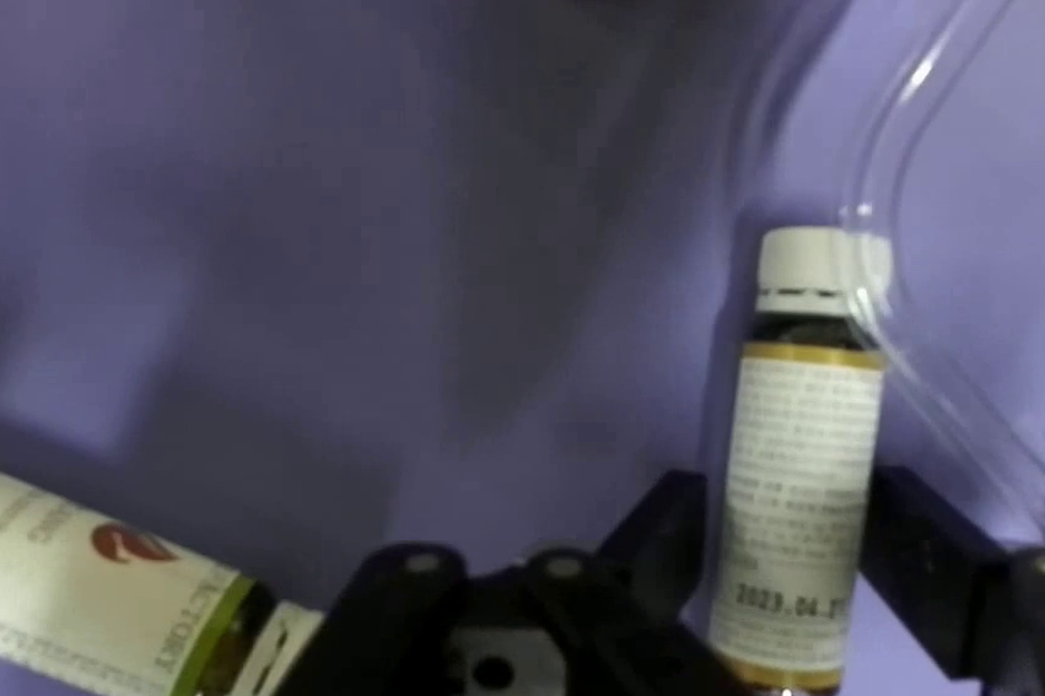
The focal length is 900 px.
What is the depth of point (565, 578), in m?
0.118
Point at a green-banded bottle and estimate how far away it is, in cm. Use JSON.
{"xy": [52, 572], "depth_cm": 13.1}
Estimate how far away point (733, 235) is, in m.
0.165
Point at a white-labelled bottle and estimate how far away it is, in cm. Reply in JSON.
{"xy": [795, 510], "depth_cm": 14.7}
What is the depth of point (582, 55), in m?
0.158
